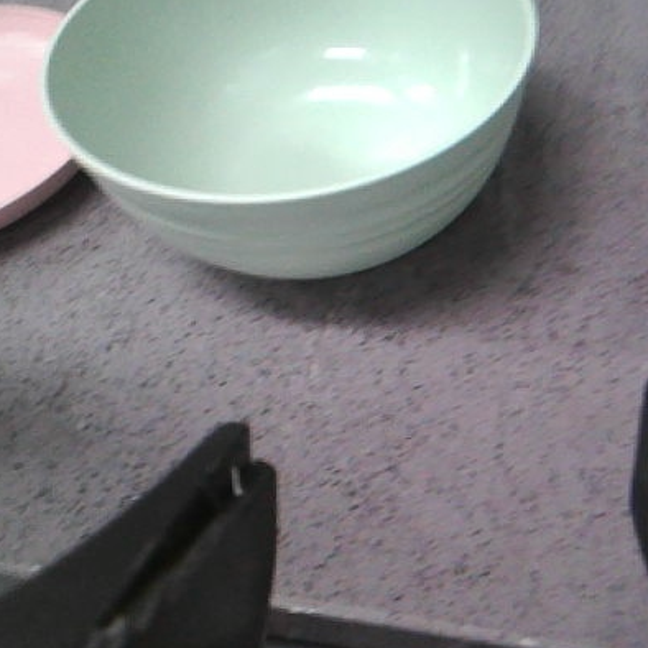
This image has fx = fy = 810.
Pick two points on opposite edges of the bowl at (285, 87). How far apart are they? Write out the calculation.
Actual size ≈ 18.0 cm
Edge pixels: (45, 93), (522, 93)
Size in the image = 522 − 45 = 477 px
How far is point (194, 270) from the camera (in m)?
0.372
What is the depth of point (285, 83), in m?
0.423
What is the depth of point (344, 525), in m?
0.289
